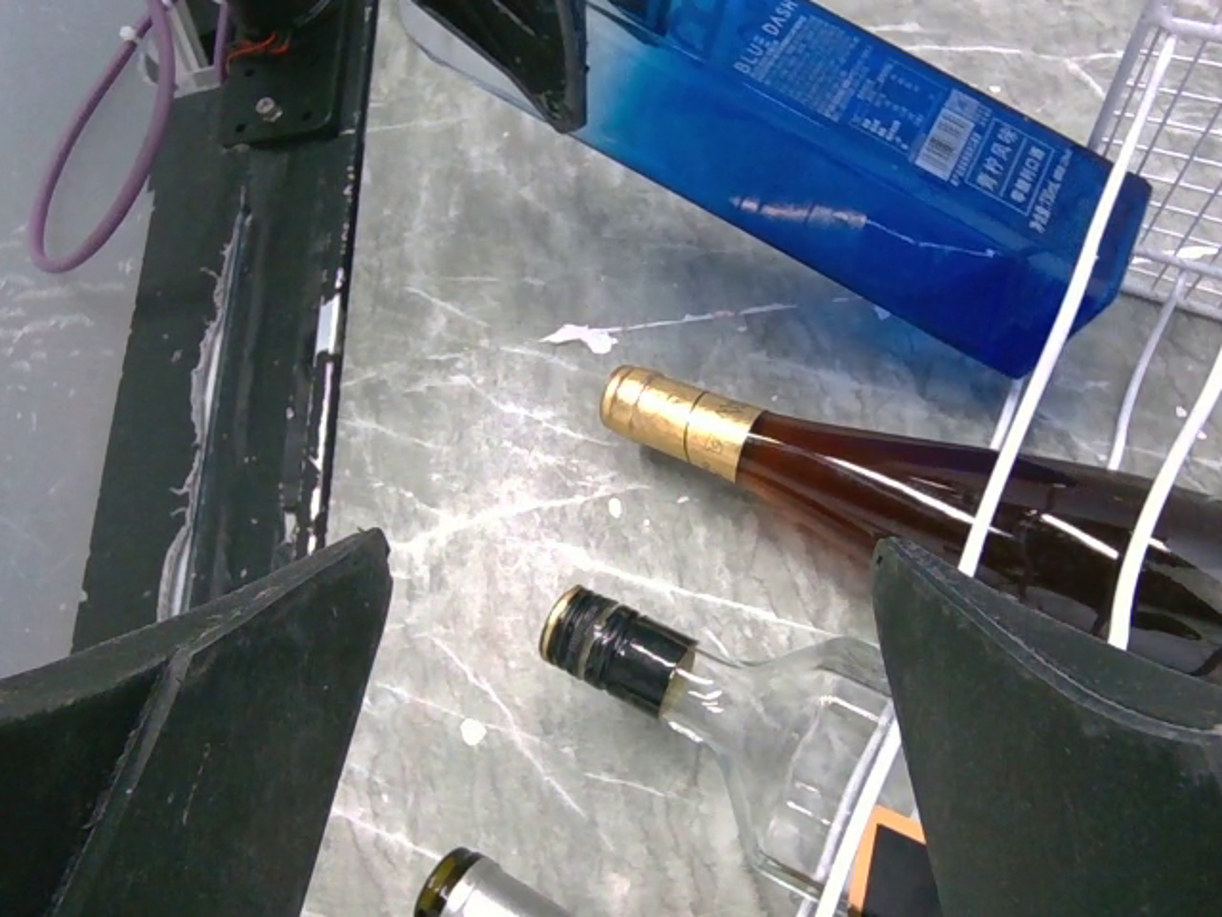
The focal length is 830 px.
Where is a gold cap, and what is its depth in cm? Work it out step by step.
Position in the image: (678, 419)
Opposite edges: (663, 451), (688, 387)
Size in pixels = √((688 - 663)² + (451 - 387)²) = 69 px
True size ≈ 2.6 cm
Depth = focal length · true size / size in pixels = 830 · 2.6 / 69 = 31.3 cm
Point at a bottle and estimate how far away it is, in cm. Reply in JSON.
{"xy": [751, 100], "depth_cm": 26.6}
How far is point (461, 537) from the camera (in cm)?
36.0
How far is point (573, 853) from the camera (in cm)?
30.8
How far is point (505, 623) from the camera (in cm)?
34.3
